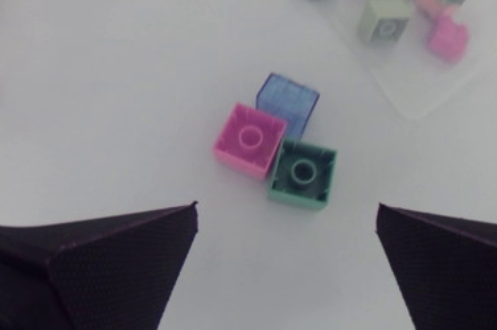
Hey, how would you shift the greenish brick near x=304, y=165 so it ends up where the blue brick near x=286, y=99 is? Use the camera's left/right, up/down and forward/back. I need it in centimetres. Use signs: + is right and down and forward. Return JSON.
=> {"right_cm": -1.0, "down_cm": -3.6, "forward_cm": 0.3}
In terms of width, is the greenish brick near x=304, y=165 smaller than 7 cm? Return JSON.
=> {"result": true}
